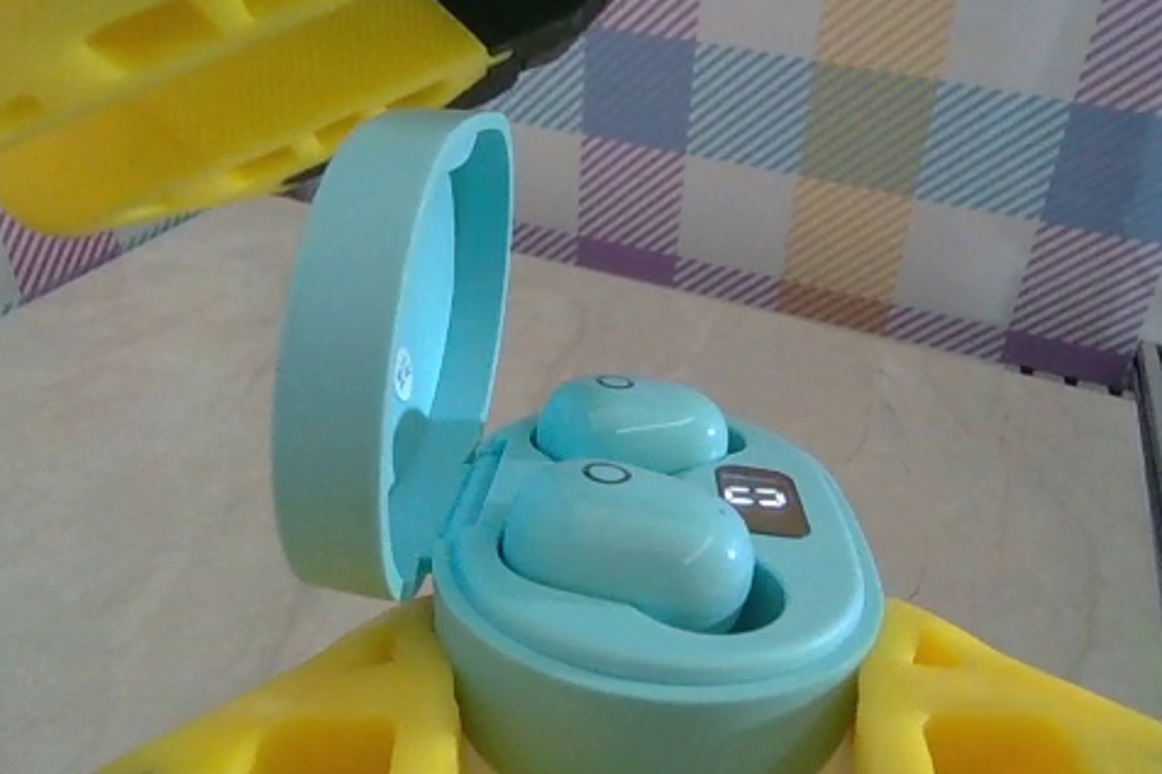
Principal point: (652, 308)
Where in 3D space is the earbud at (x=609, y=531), relative to the camera? Use the camera axes x right, y down, z forward and give the answer in m.

[-0.003, 0.017, 0.074]

Estimate the camera-relative 3D coordinates of the lid. Units: m. Axes: x right, y down, z forward.

[-0.018, 0.002, 0.065]

